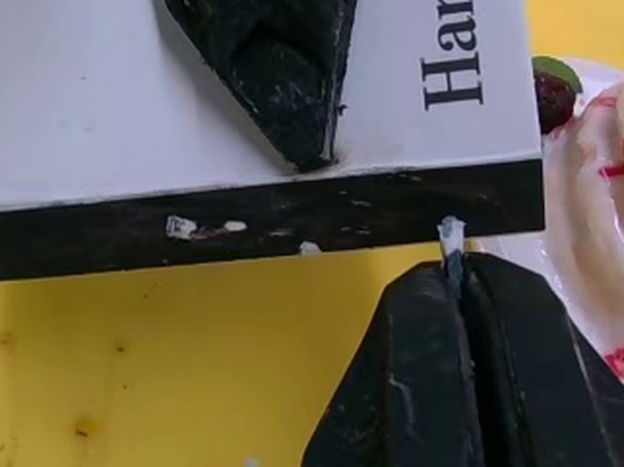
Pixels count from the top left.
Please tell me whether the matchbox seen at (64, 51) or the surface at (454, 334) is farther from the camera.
The matchbox seen at (64, 51)

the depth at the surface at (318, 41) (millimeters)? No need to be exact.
96 millimeters

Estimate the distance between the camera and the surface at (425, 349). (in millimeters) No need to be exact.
74 millimeters

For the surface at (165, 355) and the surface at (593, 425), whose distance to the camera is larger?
The surface at (165, 355)

